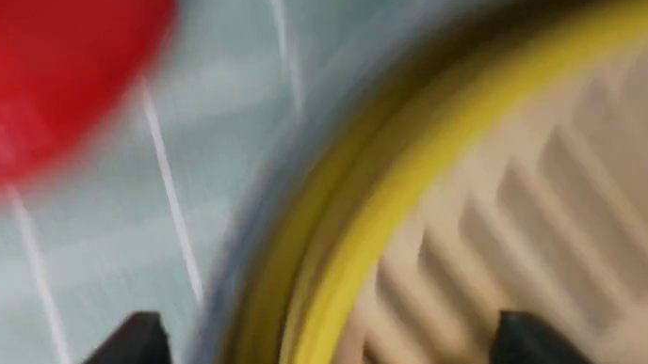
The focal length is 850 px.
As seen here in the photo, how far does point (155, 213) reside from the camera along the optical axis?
0.276m

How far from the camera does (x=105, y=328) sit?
0.274m

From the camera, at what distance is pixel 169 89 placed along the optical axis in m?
0.279

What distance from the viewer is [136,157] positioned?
0.910ft

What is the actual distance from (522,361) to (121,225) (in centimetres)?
19.5

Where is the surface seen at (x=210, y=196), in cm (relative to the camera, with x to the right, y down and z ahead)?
(-3.7, 0.5, 27.8)

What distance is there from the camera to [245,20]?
0.921ft

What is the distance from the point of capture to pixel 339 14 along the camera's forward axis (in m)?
0.283

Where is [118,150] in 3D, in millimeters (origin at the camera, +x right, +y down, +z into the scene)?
(-67, -11, 277)

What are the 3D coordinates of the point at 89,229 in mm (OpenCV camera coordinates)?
(-76, 15, 275)

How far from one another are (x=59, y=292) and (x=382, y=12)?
13.9cm

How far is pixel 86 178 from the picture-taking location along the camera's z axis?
0.276m

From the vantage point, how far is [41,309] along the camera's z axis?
0.270 meters

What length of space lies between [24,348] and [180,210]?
6.5 cm

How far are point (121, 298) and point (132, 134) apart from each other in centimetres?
5.3

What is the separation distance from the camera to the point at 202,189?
0.278 meters
